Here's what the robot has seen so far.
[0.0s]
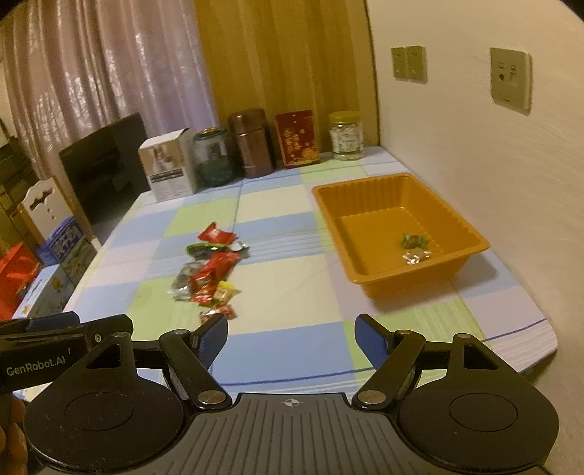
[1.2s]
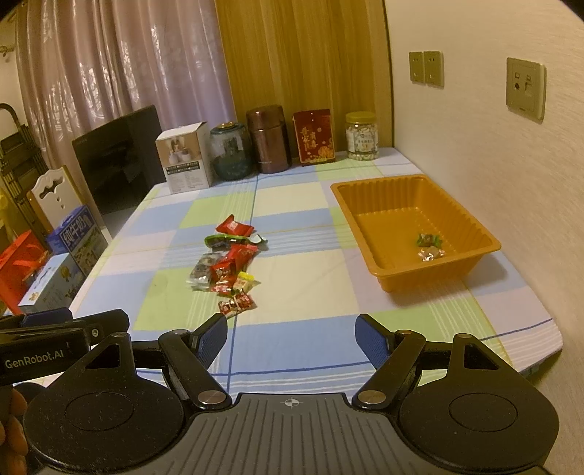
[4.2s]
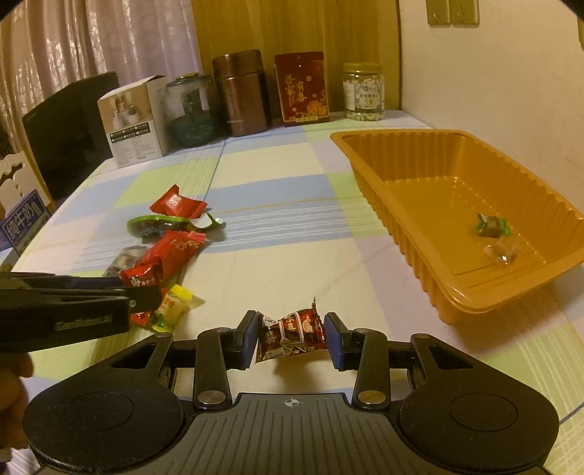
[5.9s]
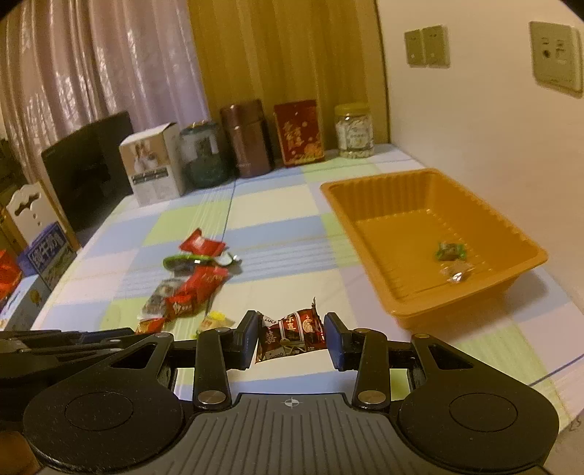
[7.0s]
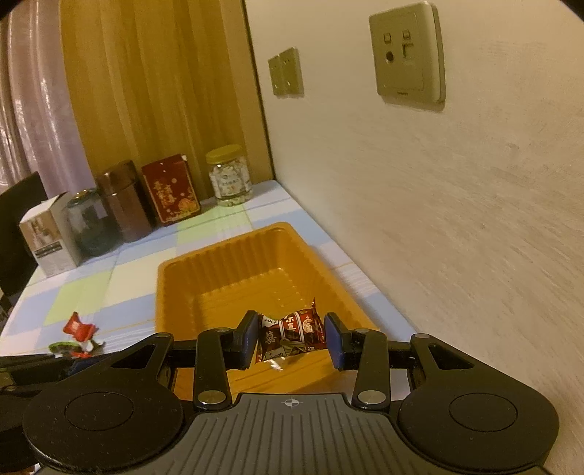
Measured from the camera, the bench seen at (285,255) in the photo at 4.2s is 10 in away.
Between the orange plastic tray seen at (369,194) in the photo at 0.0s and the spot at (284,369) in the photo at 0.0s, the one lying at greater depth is the orange plastic tray seen at (369,194) in the photo at 0.0s.
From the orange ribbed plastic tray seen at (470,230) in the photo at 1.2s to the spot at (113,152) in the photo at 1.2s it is 45 in.
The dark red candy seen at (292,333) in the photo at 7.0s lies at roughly 5 in from the camera.
